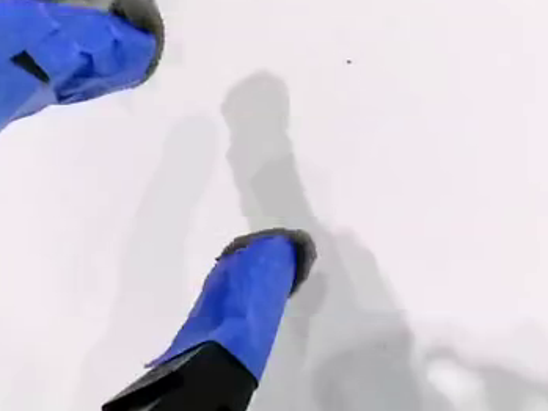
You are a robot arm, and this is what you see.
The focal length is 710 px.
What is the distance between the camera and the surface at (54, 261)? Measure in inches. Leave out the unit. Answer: 9.1
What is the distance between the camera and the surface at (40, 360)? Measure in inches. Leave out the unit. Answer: 9.5
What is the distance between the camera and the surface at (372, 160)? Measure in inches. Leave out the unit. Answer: 6.3
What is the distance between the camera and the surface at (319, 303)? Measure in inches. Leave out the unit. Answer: 6.8
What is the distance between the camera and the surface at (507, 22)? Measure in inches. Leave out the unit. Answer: 5.4
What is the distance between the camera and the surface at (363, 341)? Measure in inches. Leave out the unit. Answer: 6.6
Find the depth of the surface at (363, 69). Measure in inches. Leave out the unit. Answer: 6.2
